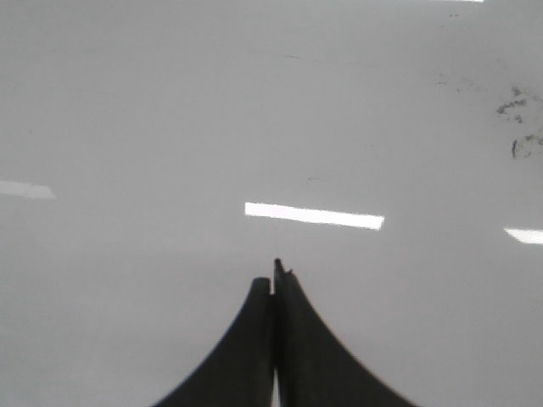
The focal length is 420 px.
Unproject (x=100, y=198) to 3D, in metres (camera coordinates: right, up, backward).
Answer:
(-0.133, -0.004, -0.332)

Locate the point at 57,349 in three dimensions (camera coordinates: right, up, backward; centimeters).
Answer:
(-16.1, -11.8, -32.0)

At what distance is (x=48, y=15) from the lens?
1.150 feet

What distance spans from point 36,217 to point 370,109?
27.9 centimetres

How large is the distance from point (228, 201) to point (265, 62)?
0.119 metres

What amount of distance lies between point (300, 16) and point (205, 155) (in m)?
0.140

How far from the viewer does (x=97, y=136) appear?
1.108 ft

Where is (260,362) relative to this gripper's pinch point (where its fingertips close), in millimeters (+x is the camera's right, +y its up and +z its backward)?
(-5, 2, 43)

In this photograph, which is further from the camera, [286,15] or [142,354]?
[286,15]

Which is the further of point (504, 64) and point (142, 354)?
point (504, 64)

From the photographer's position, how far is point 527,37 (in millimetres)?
345

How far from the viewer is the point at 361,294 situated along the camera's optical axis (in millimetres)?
320

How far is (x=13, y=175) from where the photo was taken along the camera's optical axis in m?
0.336

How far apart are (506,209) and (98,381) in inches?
13.32

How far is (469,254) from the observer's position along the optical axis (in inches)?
12.72

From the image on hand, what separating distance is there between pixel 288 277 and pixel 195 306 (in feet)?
0.748

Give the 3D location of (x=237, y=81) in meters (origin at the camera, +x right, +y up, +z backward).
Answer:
(-0.025, 0.092, -0.342)

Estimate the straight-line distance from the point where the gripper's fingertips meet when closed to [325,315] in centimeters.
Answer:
21.6

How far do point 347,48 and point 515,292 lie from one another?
230 mm

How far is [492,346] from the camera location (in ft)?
1.032

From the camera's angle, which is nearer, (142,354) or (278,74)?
(142,354)

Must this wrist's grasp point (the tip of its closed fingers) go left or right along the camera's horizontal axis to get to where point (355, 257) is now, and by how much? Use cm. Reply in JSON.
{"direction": "right", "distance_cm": 6.4}

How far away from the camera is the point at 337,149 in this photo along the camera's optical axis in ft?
1.097

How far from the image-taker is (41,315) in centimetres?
32.3

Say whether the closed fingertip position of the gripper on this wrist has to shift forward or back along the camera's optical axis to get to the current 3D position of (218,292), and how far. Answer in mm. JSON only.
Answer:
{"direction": "forward", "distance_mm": 206}
